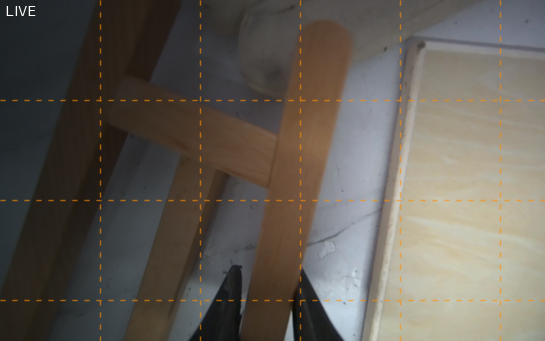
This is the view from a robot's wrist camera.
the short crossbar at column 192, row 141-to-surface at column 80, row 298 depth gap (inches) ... 1.7
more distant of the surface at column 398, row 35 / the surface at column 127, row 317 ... surface at column 127, row 317
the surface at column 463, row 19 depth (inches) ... 3.4
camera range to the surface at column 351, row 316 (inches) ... 4.0
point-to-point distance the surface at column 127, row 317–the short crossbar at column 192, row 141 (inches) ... 4.5
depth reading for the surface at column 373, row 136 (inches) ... 3.7
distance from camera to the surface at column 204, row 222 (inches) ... 3.7
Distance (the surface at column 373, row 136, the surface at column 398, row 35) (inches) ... 1.7
